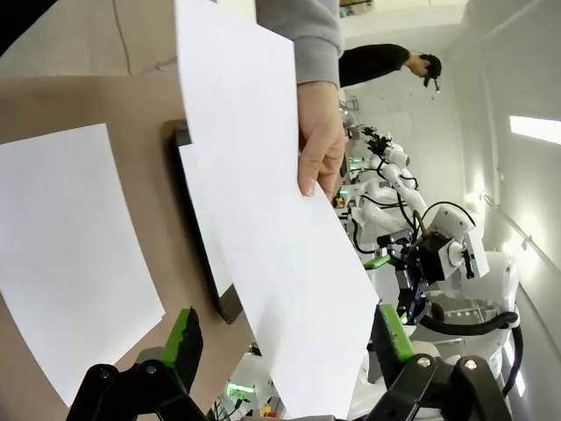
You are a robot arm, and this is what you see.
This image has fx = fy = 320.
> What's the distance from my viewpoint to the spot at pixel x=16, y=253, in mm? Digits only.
243
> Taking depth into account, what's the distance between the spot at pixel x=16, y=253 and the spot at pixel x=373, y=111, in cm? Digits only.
499.9
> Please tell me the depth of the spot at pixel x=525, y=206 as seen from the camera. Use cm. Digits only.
257.0
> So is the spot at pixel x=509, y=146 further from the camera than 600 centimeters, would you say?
No
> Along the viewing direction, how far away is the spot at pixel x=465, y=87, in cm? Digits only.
372.8
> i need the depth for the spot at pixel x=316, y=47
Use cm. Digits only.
28.2
